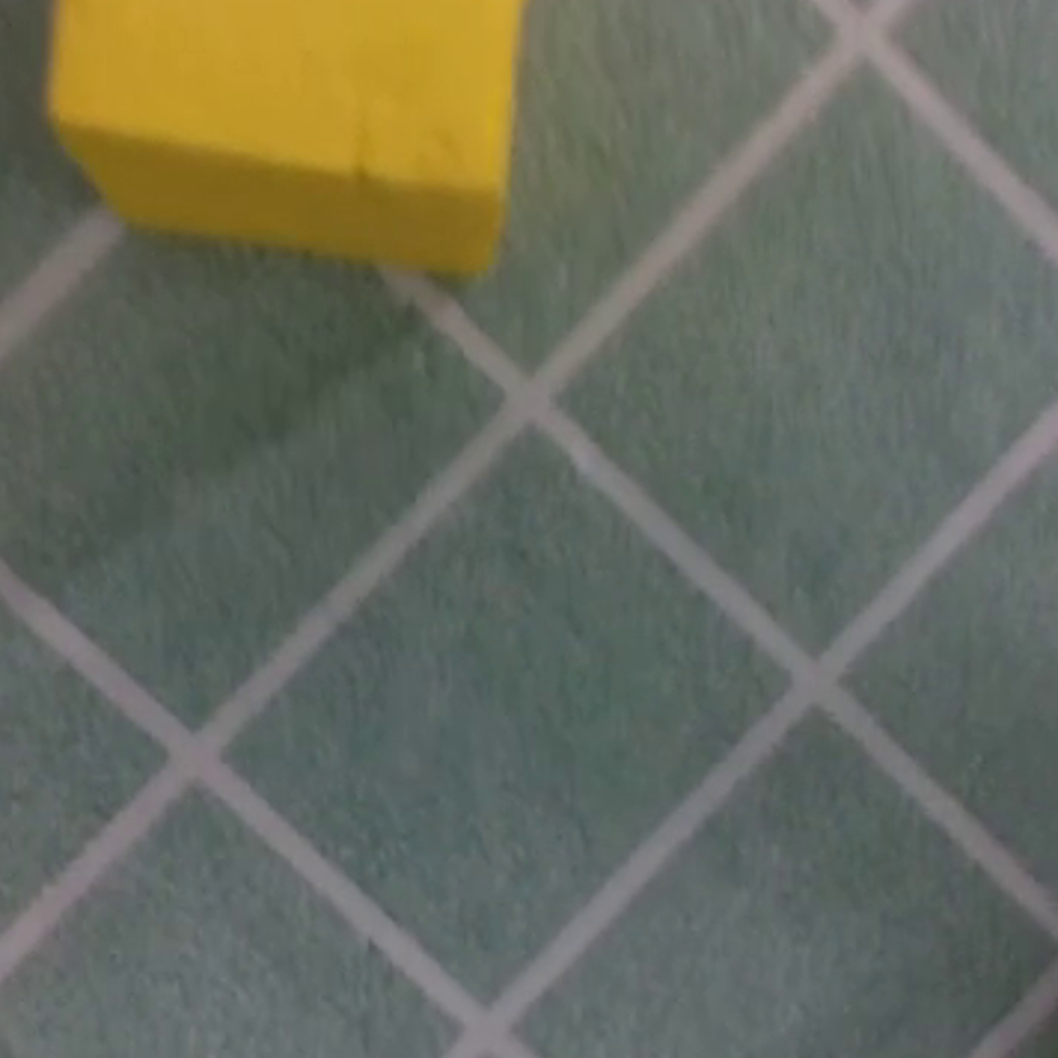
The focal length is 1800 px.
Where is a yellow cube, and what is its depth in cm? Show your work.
Location: (307, 102)
Opposite edges: (52, 114), (509, 114)
Span in pixels = 509 - 52 = 457 px
Actual span ≈ 3.7 cm
Distance = focal length · actual span / span in pixels = 1800 · 3.7 / 457 = 14.6 cm
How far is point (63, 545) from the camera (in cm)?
18.4
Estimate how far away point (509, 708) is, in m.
0.188
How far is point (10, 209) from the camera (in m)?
0.183
